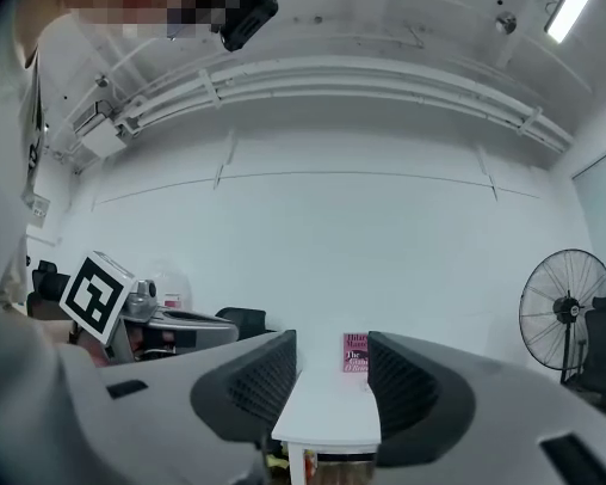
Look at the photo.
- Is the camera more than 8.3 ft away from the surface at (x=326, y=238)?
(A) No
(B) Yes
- A
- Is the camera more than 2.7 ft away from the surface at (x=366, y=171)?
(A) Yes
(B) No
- A
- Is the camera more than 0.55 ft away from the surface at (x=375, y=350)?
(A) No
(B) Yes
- A
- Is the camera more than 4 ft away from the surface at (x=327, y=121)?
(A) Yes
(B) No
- A
